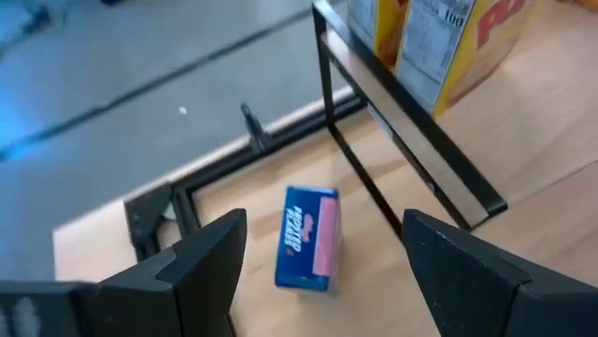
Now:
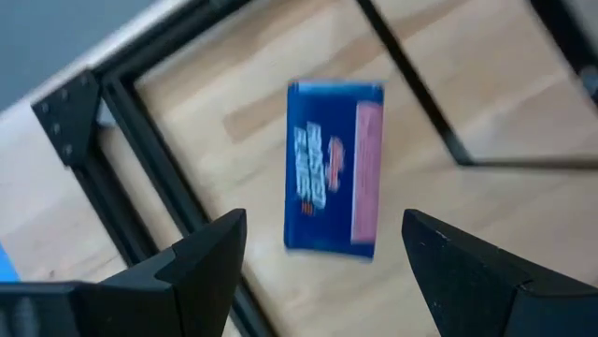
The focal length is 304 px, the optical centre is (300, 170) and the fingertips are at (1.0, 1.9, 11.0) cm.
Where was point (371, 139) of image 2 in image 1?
[328, 217]
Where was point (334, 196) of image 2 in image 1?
[305, 245]
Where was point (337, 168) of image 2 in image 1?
[308, 230]
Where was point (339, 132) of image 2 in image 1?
[311, 211]
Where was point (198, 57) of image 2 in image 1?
[237, 182]
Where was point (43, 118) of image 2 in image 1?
[129, 211]
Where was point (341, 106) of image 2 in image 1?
[313, 197]
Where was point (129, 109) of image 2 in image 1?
[186, 210]
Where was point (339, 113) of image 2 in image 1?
[311, 201]
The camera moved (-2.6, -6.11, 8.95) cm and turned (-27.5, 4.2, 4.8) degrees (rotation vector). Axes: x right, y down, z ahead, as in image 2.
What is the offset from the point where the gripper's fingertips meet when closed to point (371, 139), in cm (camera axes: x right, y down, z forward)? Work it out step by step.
Same point in image 1: (328, 217)
Lens distortion: small
With the camera's turn undone = (328, 217) rotated by (27.5, -4.2, -4.8) degrees = (304, 66)
Parallax in y = 66 − 139 = -73 px
Pixels from centre = 66 − 170 = -104 px
Depth = (focal length × move down − pixels from centre × move ahead) ÷ parallax = (304 × (-6.11) − (-104) × 8.95) ÷ (-73) = (-1857.44 − (-930.8)) ÷ (-73) = -926.64 ÷ (-73) = 12.7 cm
Right of the camera = (x − centre x) × depth ÷ focal length = (371 − 300) × 12.7 ÷ 304 = 3.0 cm
Down from the camera = (y − centre y) × depth ÷ focal length = (139 − 170) × 12.7 ÷ 304 = -1.3 cm
Offset = (right, down, depth) − fingertips = (3.0, -1.3, 12.7) − (1.0, 1.9, 11.0) = (2.0, -3.2, 1.7) cm
Is that point where the fingertips would close? no
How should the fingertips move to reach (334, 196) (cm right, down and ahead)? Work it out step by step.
Same point in image 1: (305, 245)
Lens distortion: small
With the camera's turn undone = (305, 245) rotated by (27.5, -4.2, -4.8) degrees = (282, 97)
Parallax in y = 97 − 196 = -99 px
Pixels from centre = 97 − 170 = -73 px
Depth = (focal length × move down − pixels from centre × move ahead) ÷ parallax = (304 × (-6.11) − (-73) × 8.95) ÷ (-99) = (-1857.44 − (-653.35)) ÷ (-99) = -1204.09 ÷ (-99) = 12.2 cm
Right of the camera = (x − centre x) × depth ÷ focal length = (334 − 300) × 12.2 ÷ 304 = 1.4 cm
Down from the camera = (y − centre y) × depth ÷ focal length = (196 − 170) × 12.2 ÷ 304 = 1.0 cm
Offset = (right, down, depth) − fingertips = (1.4, 1.0, 12.2) − (1.0, 1.9, 11.0) = (0.4, -0.9, 1.2) cm
Is that point where the fingertips would close? maybe
